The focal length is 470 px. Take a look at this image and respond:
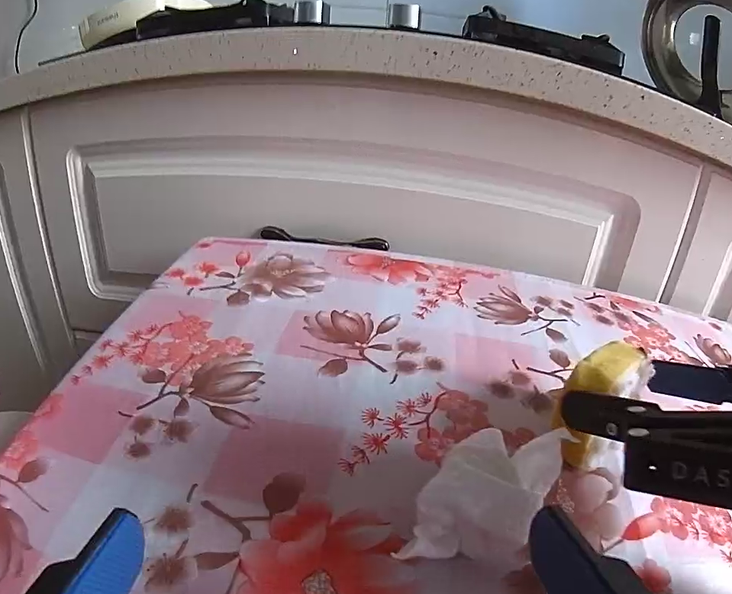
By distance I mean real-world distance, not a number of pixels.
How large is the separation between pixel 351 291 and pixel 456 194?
151 millimetres

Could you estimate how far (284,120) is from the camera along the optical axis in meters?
0.419

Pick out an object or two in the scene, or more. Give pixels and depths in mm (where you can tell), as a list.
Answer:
- pot lid (721, 59)
- tissue (481, 490): 157 mm
- sponge (607, 387)

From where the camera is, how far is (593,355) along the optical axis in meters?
0.217

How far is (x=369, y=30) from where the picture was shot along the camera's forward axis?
0.351 metres

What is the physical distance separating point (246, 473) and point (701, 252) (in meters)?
0.484

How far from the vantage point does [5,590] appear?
4.90 inches

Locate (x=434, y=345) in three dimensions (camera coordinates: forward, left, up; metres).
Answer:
(0.310, -0.046, -0.031)

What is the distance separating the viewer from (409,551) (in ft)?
0.503

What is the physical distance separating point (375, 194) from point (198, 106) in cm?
19.5

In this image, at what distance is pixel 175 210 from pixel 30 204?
0.226 m

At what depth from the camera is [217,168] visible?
0.453 meters

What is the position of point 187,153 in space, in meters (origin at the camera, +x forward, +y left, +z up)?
(0.450, 0.180, 0.155)

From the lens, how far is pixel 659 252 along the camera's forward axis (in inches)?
16.63

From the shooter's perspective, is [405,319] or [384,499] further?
[405,319]

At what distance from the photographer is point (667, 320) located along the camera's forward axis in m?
0.392

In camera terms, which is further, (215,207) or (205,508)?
(215,207)

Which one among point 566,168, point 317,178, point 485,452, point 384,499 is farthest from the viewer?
point 317,178
